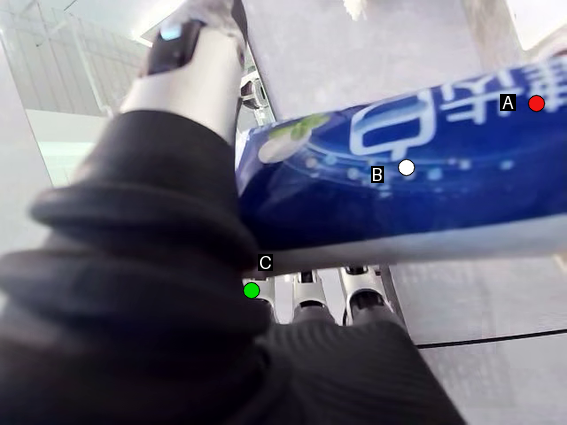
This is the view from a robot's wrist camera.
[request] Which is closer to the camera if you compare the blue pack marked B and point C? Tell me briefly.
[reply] the blue pack marked B
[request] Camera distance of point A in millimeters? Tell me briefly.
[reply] Roughly 62 millimetres.
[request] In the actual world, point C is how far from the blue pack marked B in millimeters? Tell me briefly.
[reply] I get 78 millimetres.
